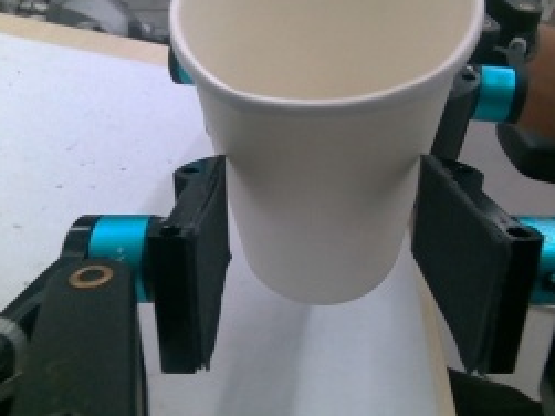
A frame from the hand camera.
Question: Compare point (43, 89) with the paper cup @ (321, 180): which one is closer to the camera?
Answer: the paper cup @ (321, 180)

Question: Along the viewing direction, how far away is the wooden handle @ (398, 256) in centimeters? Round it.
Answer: not visible

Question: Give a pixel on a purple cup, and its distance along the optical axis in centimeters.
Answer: no purple cup in view

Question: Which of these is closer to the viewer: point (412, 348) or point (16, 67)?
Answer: point (412, 348)

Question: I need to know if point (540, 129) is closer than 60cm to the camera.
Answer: yes

